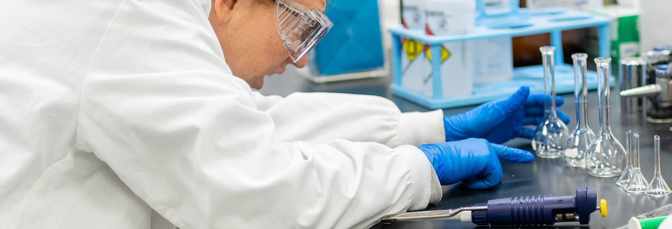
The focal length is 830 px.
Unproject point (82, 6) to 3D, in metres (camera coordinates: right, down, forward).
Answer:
(-0.28, -0.12, 0.94)

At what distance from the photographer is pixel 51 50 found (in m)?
0.92

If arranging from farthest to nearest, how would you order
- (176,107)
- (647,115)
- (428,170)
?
1. (647,115)
2. (428,170)
3. (176,107)

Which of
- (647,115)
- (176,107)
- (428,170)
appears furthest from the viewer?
(647,115)

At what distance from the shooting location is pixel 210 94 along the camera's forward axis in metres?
0.90

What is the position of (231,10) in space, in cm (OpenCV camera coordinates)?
(-14, -14, 115)

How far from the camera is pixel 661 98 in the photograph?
4.59 feet

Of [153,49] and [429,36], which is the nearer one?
[153,49]

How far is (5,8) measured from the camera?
957mm

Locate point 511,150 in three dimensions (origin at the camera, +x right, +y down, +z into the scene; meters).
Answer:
(0.27, 0.05, 1.23)

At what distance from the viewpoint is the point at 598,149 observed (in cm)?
114

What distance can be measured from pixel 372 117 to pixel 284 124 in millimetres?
139

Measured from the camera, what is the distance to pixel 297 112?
1.34 metres

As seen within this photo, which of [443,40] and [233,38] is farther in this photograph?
[443,40]

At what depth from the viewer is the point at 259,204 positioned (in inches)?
35.6

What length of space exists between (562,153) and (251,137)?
560mm

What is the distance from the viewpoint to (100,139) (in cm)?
92

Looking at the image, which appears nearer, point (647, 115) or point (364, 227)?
point (364, 227)

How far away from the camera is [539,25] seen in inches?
63.9

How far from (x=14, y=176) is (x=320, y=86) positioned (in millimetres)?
1089

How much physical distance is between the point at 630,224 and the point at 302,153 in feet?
1.25

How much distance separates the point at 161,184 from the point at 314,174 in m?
0.17

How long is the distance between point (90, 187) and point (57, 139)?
0.27 ft
